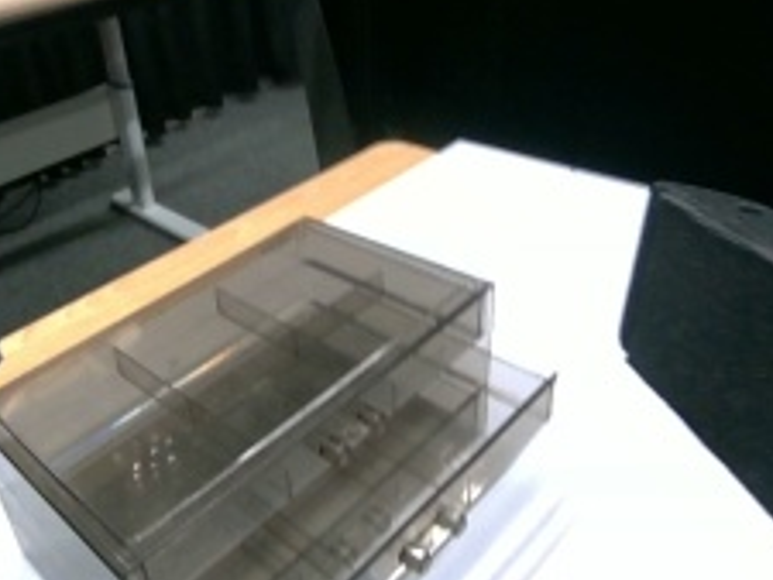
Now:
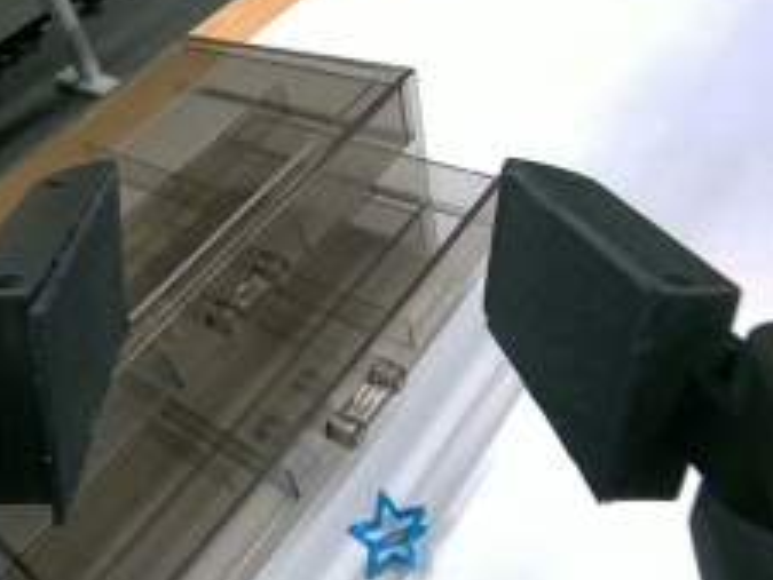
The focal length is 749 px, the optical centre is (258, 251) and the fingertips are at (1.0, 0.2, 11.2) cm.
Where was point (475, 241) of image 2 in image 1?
[524, 429]
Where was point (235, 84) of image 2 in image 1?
[341, 263]
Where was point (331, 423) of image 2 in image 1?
[406, 551]
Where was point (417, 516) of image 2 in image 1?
out of view
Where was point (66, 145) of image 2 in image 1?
[200, 287]
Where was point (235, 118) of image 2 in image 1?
[340, 291]
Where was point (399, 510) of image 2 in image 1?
out of view
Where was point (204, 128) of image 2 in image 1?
[310, 293]
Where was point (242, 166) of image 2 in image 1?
[341, 332]
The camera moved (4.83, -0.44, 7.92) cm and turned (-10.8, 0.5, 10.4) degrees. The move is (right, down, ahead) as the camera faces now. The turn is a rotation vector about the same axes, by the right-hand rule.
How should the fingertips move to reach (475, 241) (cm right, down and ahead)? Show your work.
Same point in image 1: (524, 429)
Lens distortion: small
With the camera's turn undone = (524, 429) rotated by (10.8, -0.5, -10.4) degrees = (526, 236)
Parallax in x = 526 - 475 = 51 px
Pixels from centre = 526 - 258 = 268 px
Depth = (focal length * move right - pixels from centre * move ahead) / parallax = (749 * 4.83 - 268 * 7.92) / 51 = (3617.67 - 2122.56) / 51 = 1495.11 / 51 = 29.3 cm
Right of the camera = (x - centre x) * depth / focal length = (475 - 258) * 29.3 / 749 = 8.5 cm
Down from the camera = (y - centre y) * depth / focal length = (241 - 251) * 29.3 / 749 = -0.4 cm
From the fingertips = (right, down, depth) - fingertips = (8.5, -0.4, 29.3) - (1.0, 0.2, 11.2) = (7.5, -0.6, 18.1) cm
Between the fingers? no
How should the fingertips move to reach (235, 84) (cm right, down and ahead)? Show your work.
Same point in image 1: (341, 263)
Lens distortion: small
With the camera's turn undone = (341, 263) rotated by (10.8, -0.5, -10.4) degrees = (324, 106)
Parallax in x = 324 - 235 = 89 px
Pixels from centre = 324 - 258 = 66 px
Depth = (focal length * move right - pixels from centre * move ahead) / parallax = (749 * 4.83 - 66 * 7.92) / 89 = (3617.67 - 522.72) / 89 = 3094.95 / 89 = 34.8 cm
Right of the camera = (x - centre x) * depth / focal length = (235 - 258) * 34.8 / 749 = -1.1 cm
Down from the camera = (y - centre y) * depth / focal length = (84 - 251) * 34.8 / 749 = -7.8 cm
From the fingertips = (right, down, depth) - fingertips = (-1.1, -7.8, 34.8) - (1.0, 0.2, 11.2) = (-2.1, -8.0, 23.6) cm
Between the fingers? no
